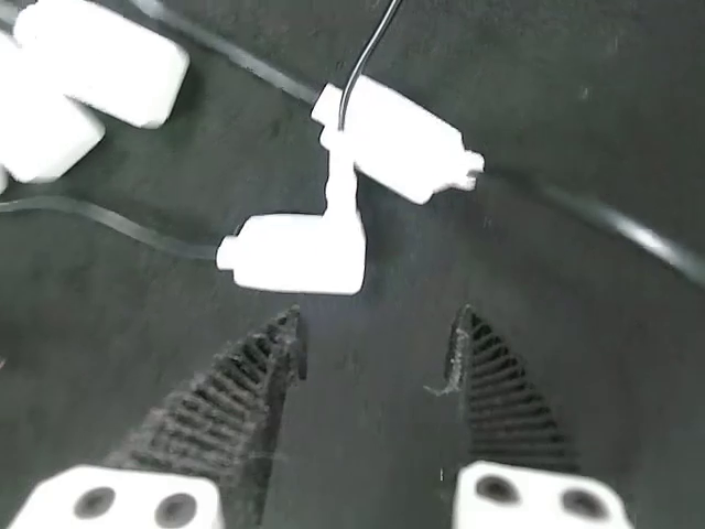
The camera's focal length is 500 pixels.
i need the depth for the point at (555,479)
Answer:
7.7 cm
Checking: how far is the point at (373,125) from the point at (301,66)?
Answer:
4.0 cm
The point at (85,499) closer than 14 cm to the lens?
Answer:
yep
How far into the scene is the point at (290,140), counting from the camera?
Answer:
20.6 cm
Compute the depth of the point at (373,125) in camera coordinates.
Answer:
19.1 cm
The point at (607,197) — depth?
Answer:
22.0 cm
